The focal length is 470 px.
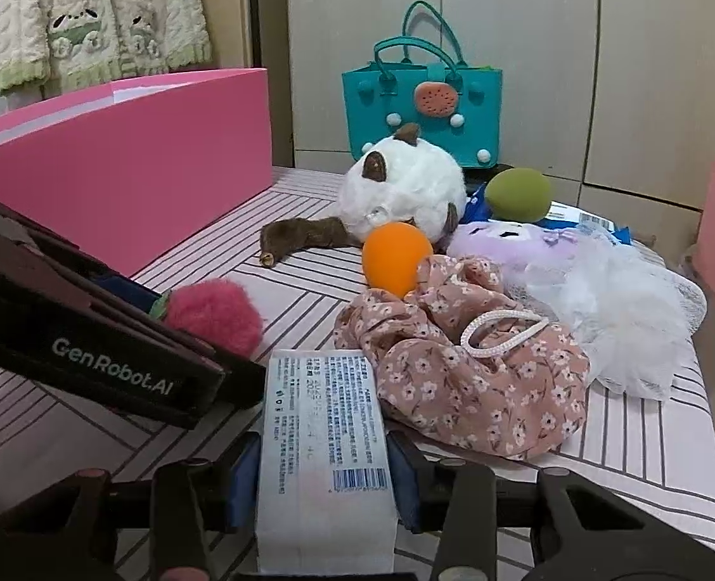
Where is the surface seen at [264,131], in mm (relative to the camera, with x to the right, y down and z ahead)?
(-81, -144, 403)

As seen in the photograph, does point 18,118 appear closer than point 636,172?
Yes

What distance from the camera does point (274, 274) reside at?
0.921 feet

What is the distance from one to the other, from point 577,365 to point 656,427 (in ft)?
0.20

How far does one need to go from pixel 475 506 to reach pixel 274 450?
65 millimetres

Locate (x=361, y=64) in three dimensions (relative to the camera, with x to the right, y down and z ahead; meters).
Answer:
(0.017, -0.509, 0.981)

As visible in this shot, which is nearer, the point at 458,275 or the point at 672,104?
the point at 458,275

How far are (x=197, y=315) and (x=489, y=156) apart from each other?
79.6 centimetres

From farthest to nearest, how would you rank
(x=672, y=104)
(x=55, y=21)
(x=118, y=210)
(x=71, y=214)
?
(x=672, y=104) > (x=55, y=21) > (x=118, y=210) > (x=71, y=214)

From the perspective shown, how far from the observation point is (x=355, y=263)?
0.961ft

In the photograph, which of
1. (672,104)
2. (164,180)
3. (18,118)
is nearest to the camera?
(164,180)

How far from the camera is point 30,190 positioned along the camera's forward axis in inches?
7.80

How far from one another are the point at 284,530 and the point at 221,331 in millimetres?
94

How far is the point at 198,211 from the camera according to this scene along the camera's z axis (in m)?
0.34

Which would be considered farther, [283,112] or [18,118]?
[283,112]

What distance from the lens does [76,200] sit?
22.9 centimetres

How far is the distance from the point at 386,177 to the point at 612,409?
0.18 metres

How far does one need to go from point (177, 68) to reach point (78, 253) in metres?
1.09

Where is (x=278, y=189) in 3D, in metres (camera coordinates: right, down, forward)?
(-0.070, -0.091, 0.416)

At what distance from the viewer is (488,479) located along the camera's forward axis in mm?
85

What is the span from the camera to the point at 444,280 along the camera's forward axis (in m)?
0.20

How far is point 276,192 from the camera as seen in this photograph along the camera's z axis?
1.341 ft

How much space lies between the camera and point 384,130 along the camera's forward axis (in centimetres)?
88.0
